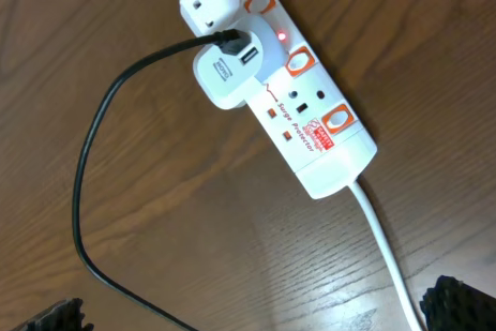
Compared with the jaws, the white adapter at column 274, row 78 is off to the right.
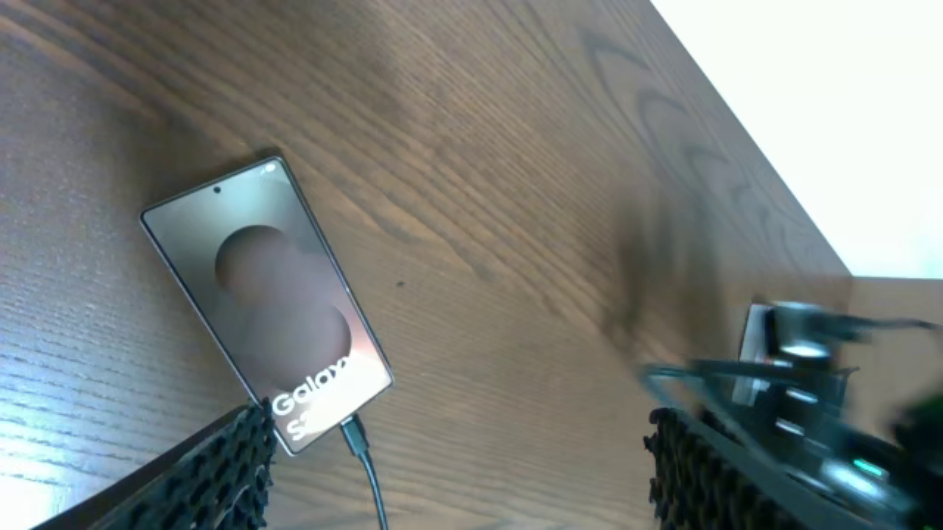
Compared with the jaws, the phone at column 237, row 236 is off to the left.
